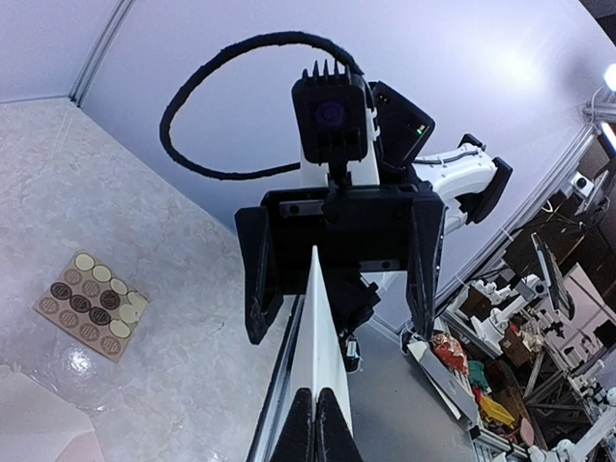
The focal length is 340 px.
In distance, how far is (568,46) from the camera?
20.74 inches

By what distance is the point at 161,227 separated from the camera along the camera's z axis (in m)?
0.54

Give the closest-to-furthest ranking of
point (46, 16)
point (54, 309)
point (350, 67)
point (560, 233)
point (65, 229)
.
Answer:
1. point (350, 67)
2. point (54, 309)
3. point (65, 229)
4. point (46, 16)
5. point (560, 233)

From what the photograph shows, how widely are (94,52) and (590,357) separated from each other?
4097 mm

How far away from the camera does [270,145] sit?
27.43 inches

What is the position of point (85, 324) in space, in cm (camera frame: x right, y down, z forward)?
(-24.6, 10.3, 31.3)

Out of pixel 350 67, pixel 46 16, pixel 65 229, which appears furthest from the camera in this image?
pixel 46 16

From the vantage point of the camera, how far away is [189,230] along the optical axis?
23.25 inches

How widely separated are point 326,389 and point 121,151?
2.293 feet

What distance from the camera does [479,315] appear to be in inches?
49.15

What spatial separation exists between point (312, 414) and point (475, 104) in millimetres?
705

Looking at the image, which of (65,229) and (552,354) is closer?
(65,229)

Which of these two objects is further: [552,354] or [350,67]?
[552,354]

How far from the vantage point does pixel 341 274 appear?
0.712 feet

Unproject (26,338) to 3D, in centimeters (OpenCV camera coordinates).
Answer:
(-28.2, 10.8, 24.9)

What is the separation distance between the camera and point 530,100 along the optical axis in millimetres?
588

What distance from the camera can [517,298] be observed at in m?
1.15

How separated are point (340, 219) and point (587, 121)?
2.502 feet

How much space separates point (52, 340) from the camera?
0.27m

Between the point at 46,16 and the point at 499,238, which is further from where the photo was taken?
the point at 499,238

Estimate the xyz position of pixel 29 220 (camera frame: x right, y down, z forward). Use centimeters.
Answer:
(-36.9, -1.4, 34.8)

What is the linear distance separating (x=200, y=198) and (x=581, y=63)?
0.94 m

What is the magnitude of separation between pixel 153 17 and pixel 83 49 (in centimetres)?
18.4
